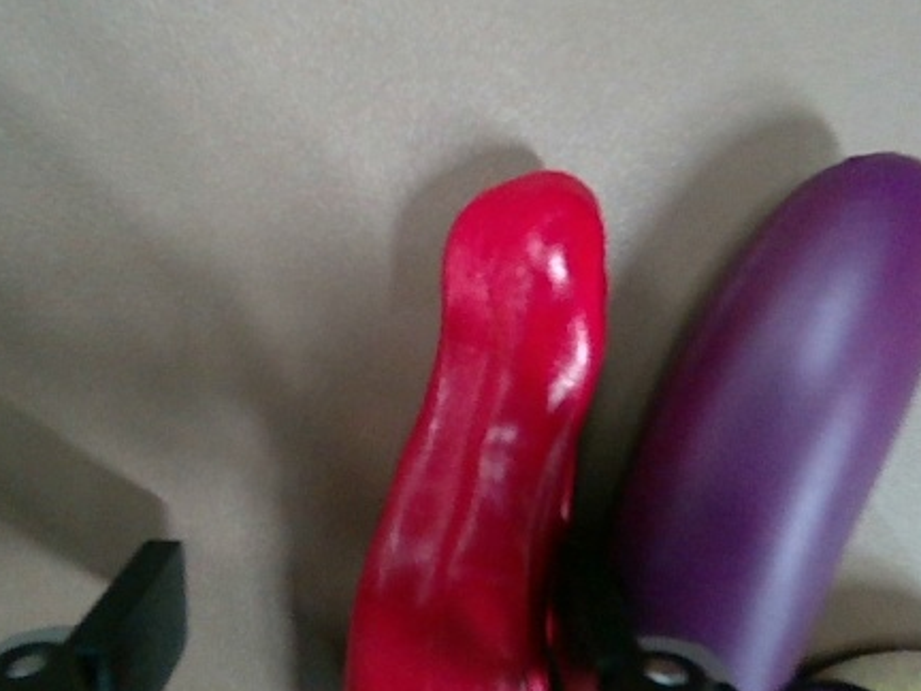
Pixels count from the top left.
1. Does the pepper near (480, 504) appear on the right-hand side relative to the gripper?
Yes.
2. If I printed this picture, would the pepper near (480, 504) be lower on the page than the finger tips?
No.
